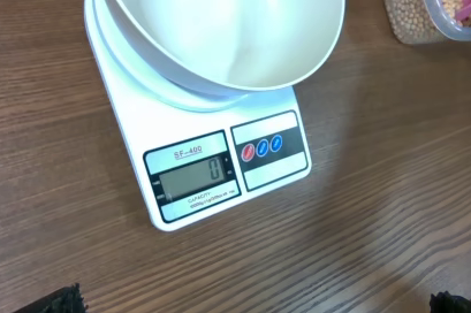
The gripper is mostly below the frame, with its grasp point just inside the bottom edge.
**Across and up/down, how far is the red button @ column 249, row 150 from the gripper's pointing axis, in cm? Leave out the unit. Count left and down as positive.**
(1.4, 4.2)

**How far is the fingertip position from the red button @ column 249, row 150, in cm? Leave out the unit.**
22.0

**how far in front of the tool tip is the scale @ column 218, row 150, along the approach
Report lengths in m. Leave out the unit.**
0.202

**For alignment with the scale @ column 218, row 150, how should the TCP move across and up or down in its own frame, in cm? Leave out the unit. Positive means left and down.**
(3.8, 3.7)

